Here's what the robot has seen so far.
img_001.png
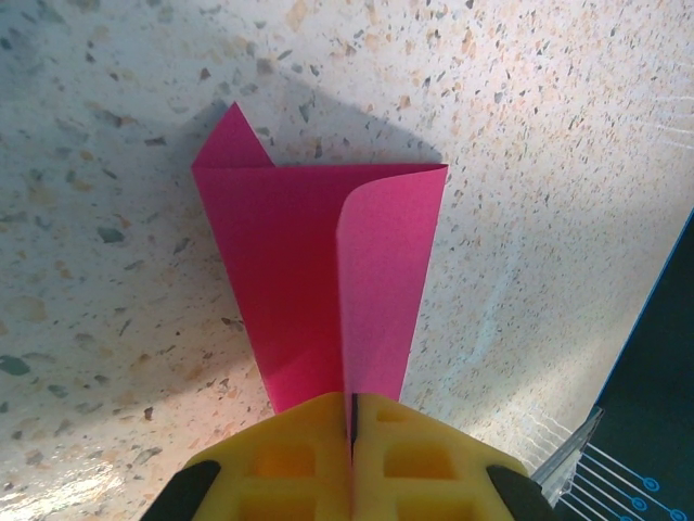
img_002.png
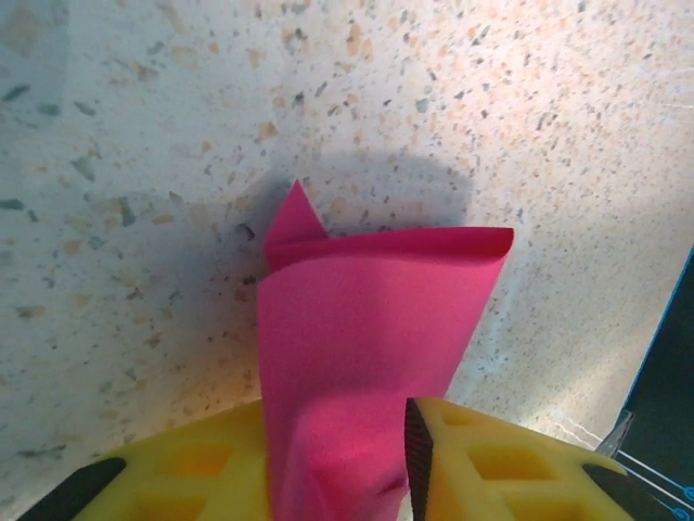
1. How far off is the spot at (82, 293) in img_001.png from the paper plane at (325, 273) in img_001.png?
46 mm
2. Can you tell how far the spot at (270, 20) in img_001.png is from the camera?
75 mm
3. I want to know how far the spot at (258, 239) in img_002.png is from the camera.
85 mm
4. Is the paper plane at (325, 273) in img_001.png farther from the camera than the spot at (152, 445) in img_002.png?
Yes
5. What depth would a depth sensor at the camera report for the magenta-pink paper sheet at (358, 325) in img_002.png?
92 mm
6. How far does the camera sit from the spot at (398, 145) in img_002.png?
102 mm
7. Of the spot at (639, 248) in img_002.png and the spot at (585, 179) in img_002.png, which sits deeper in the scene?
The spot at (639, 248) in img_002.png
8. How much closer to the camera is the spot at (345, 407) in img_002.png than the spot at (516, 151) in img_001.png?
53 mm
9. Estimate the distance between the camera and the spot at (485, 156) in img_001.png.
140 mm
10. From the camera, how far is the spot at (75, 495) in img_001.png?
87 mm
